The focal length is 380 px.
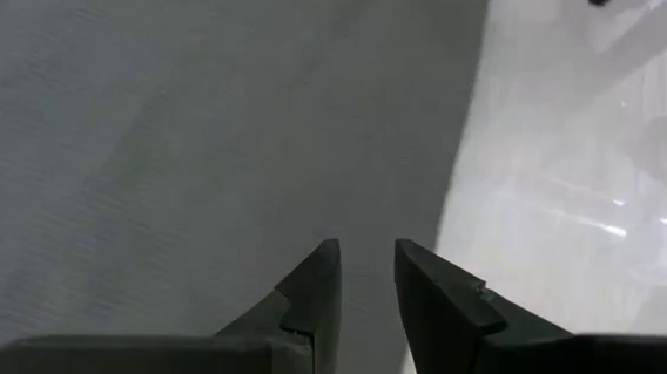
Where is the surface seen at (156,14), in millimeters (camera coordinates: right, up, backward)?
(-90, 88, -194)

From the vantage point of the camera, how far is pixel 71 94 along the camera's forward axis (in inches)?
6.87

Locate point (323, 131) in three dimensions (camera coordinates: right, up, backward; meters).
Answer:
(-0.005, 0.027, -0.187)

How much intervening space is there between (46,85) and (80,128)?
0.028 m

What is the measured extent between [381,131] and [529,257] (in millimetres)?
95

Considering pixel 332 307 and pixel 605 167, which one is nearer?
pixel 332 307

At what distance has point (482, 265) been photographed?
7.02 inches

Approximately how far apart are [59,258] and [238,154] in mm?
84

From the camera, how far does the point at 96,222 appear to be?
0.158m

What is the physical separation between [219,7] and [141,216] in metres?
0.116

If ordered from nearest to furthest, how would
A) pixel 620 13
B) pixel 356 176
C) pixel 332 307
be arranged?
pixel 332 307 < pixel 356 176 < pixel 620 13

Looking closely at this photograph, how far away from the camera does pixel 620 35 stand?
0.240m

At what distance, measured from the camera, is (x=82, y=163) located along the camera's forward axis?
16.6 cm

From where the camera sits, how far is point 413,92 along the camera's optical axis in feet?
0.664

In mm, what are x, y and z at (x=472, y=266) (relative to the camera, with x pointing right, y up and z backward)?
(65, -38, -178)

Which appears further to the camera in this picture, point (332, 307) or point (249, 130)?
point (249, 130)

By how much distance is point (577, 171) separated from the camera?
0.666 feet

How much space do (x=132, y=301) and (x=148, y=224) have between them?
32mm

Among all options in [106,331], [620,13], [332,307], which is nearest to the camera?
[332,307]

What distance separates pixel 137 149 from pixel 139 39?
59mm

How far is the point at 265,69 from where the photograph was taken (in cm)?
19.3

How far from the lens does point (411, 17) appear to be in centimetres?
21.8
